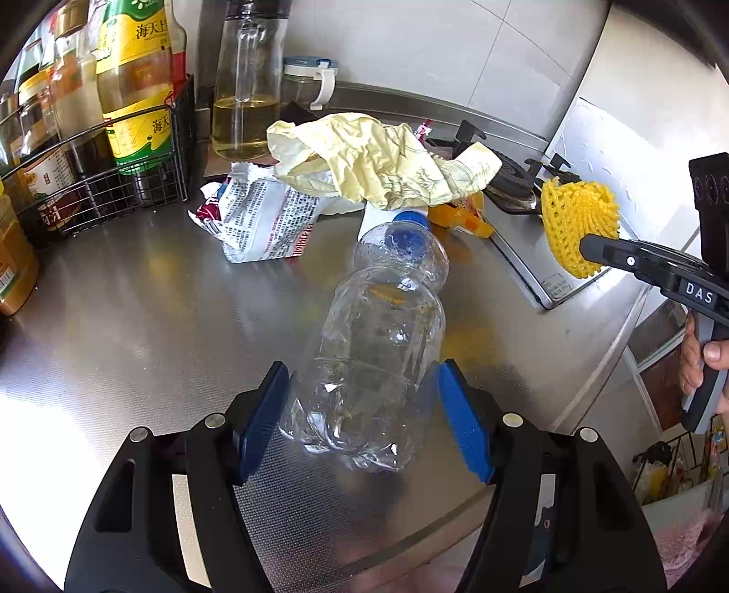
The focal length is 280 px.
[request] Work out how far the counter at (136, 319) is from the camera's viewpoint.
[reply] approx. 5 inches
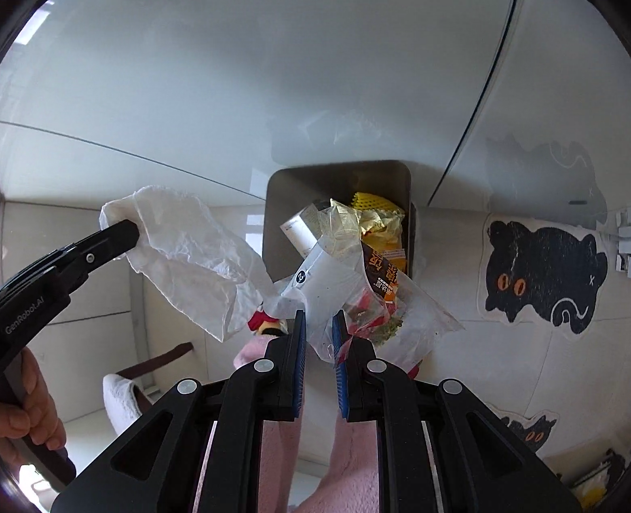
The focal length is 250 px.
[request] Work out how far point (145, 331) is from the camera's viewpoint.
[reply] approx. 39 inches
